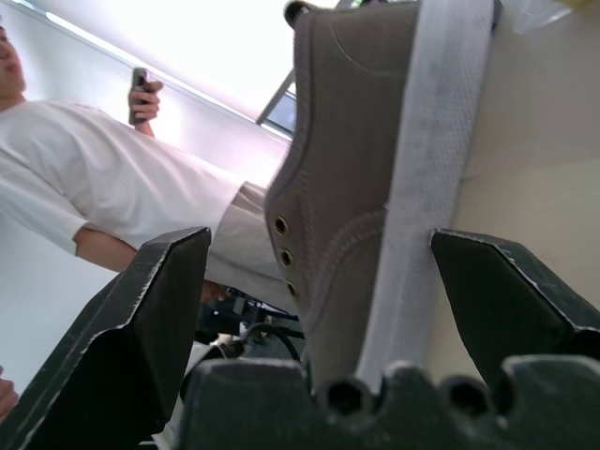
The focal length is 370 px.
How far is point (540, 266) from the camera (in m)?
0.071
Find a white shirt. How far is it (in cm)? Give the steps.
Position in the image: (103, 198)
Edge pixels: (71, 253), (131, 127)
Size in the image = sqrt((131 - 71)^2 + (253 - 127)^2) = 140 px
Actual size: about 38.8 cm
Depth = focal length * actual size / size in the image = 370 * 38.8 / 140 = 102.5 cm
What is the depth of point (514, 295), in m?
0.069
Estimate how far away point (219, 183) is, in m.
1.070
